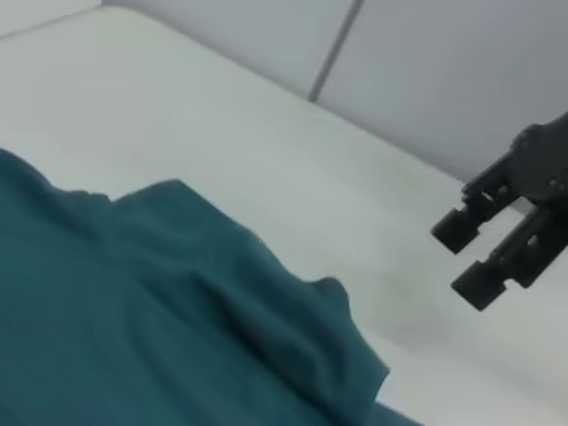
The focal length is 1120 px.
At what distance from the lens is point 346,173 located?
0.758 meters

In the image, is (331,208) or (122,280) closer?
(122,280)

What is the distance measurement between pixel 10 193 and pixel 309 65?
13.34 inches

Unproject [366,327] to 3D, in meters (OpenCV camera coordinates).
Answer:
(0.043, 0.060, 0.594)

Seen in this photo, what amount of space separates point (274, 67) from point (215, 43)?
50mm

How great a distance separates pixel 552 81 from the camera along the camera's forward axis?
2.557 ft

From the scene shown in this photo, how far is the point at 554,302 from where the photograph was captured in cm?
71.7

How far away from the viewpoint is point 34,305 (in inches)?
19.14

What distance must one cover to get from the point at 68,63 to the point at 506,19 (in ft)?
0.968

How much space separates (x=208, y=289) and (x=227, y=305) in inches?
0.51

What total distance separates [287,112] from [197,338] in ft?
1.081

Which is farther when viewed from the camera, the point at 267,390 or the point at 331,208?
the point at 331,208

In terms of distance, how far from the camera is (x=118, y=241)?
551mm

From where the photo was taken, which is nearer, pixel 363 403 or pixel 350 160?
pixel 363 403

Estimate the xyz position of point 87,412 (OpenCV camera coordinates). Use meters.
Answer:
(-0.078, 0.080, 0.442)

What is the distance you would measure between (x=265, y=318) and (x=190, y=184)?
0.148m

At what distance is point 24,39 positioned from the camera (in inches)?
28.98

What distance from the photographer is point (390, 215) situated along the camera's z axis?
727mm

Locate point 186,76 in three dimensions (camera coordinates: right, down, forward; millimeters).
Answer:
(-69, -98, 792)

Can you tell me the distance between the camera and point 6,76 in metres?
0.675

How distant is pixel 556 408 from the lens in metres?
0.604
